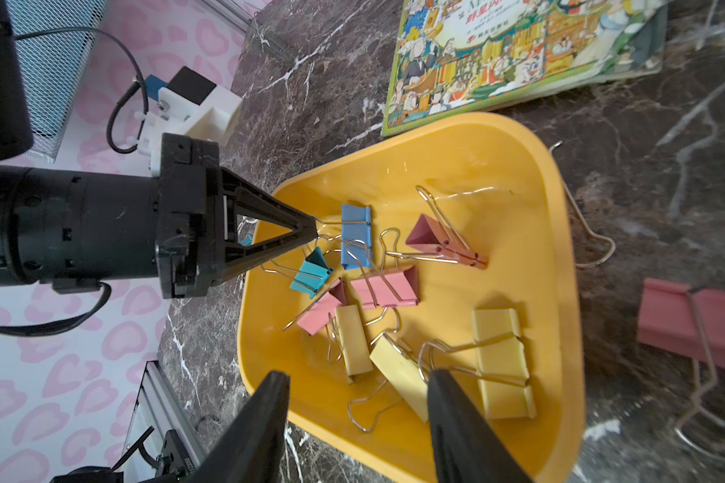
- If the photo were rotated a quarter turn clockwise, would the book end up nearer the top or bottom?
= bottom
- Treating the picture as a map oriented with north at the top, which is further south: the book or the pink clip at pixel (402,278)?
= the pink clip
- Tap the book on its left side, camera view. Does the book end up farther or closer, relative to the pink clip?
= farther
